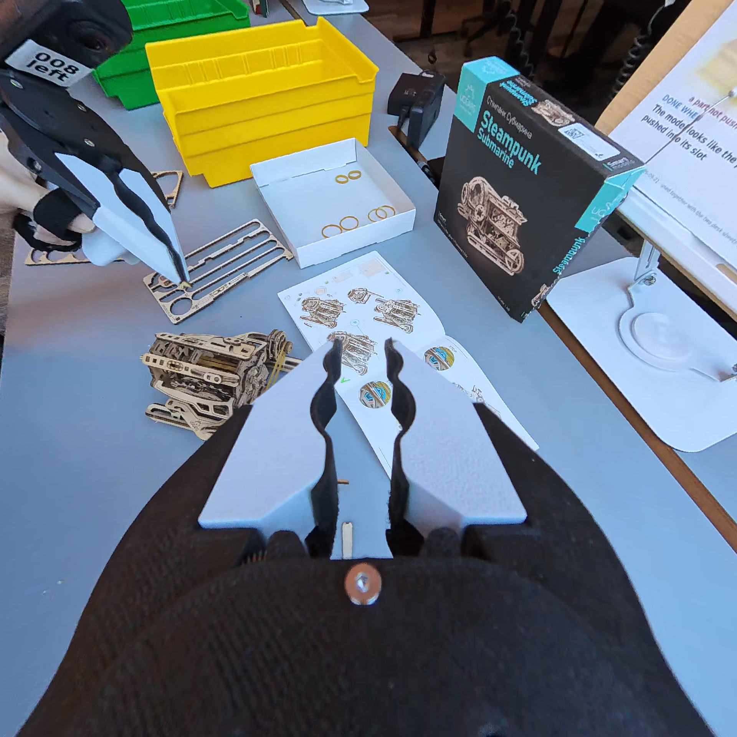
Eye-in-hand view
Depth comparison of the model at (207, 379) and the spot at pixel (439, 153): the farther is the spot at pixel (439, 153).
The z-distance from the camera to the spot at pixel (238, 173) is 46.4 cm.
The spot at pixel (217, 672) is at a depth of 4.1 cm.
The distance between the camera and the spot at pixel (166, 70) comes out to 47.7 cm.
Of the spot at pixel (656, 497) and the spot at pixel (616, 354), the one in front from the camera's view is the spot at pixel (656, 497).
